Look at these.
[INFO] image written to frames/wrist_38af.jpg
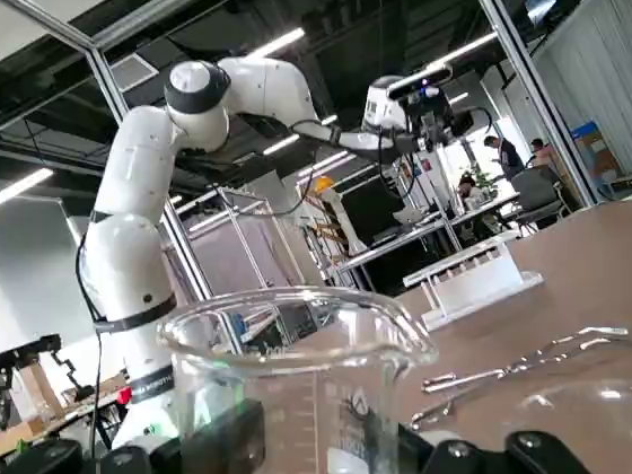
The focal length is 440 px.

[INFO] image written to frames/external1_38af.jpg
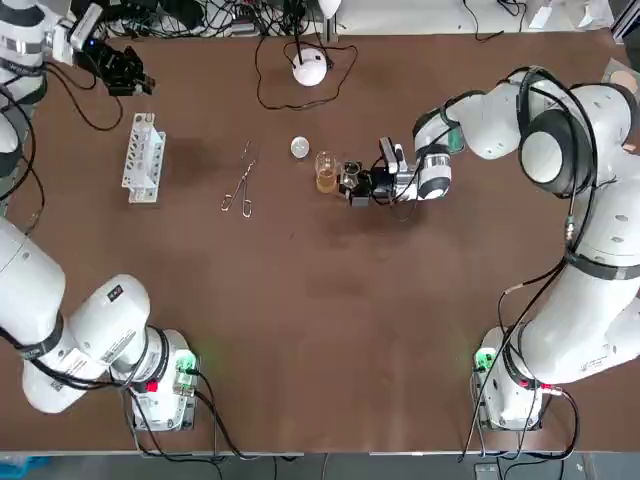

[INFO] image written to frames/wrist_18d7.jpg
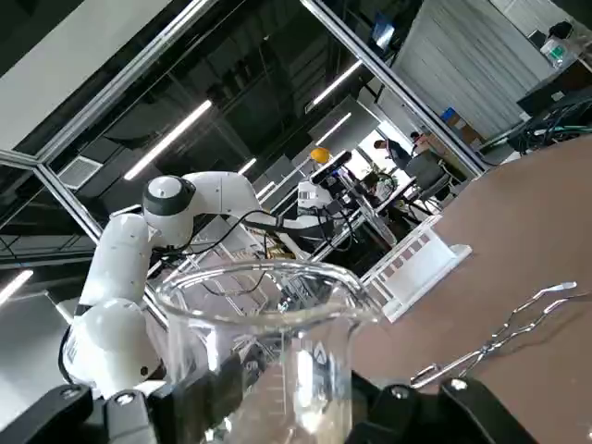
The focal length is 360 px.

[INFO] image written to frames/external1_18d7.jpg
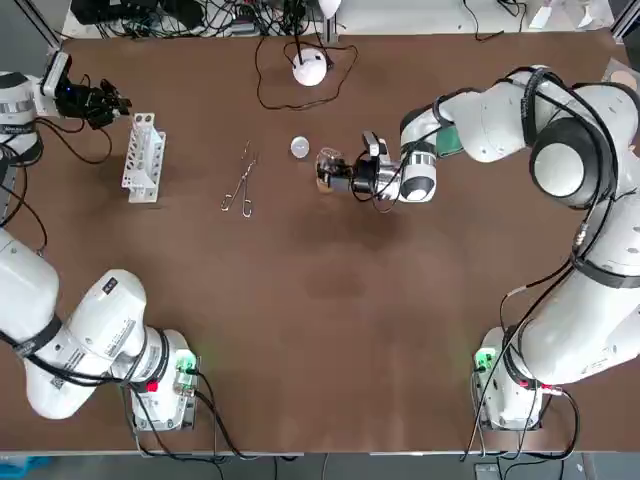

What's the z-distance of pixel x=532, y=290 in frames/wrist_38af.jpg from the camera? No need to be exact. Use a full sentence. Measured from the camera, pixel x=532, y=290 in frames/wrist_38af.jpg is 71 centimeters away.
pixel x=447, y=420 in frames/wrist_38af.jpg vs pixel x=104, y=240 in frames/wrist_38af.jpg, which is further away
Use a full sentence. For pixel x=447, y=420 in frames/wrist_38af.jpg versus pixel x=104, y=240 in frames/wrist_38af.jpg, the deeper object is pixel x=104, y=240 in frames/wrist_38af.jpg.
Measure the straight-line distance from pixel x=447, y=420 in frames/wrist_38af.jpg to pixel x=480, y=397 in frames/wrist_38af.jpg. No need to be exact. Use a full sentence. The distance from pixel x=447, y=420 in frames/wrist_38af.jpg to pixel x=480, y=397 in frames/wrist_38af.jpg is 4 centimeters.
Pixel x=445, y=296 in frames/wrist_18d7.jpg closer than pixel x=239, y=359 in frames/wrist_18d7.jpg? No
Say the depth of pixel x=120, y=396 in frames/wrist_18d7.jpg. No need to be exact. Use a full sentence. Pixel x=120, y=396 in frames/wrist_18d7.jpg has a depth from the camera of 10 centimeters.
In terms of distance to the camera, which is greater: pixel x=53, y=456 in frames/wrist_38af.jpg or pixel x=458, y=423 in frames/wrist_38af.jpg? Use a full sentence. Between pixel x=53, y=456 in frames/wrist_38af.jpg and pixel x=458, y=423 in frames/wrist_38af.jpg, the object deeper in the scene is pixel x=458, y=423 in frames/wrist_38af.jpg.
